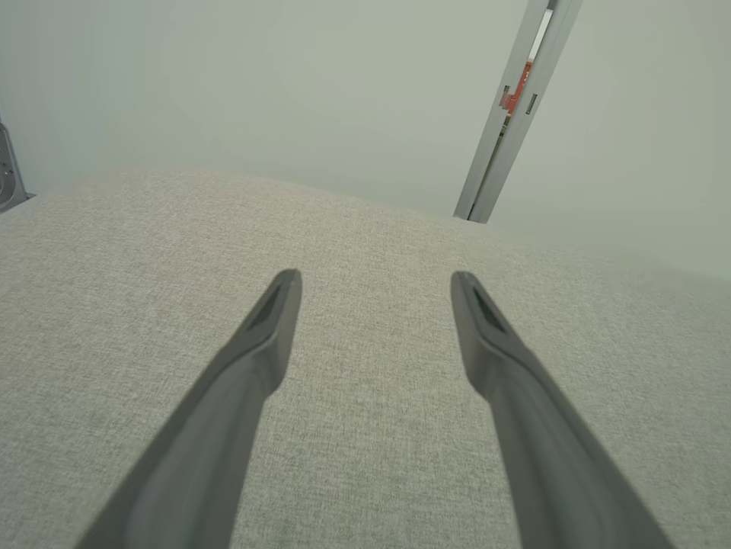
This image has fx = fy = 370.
The spot at <39, 316> — depth?
Options: 22 cm | 11 cm | 15 cm
Answer: 22 cm
what is distance of the spot at <450, 482> to the camera
Options: 10 cm | 19 cm | 27 cm | 14 cm
Answer: 19 cm
Estimate how far from the lens the spot at <598, 478> is.
Options: 6 cm | 58 cm | 27 cm | 12 cm
Answer: 6 cm
Where along the depth axis is the spot at <357, 501>, counting from the camera?
Options: 35 cm | 9 cm | 18 cm | 5 cm
Answer: 18 cm
Compute the depth of the spot at <15, 346> in camera coordinates.
Options: 20 cm | 9 cm
Answer: 20 cm
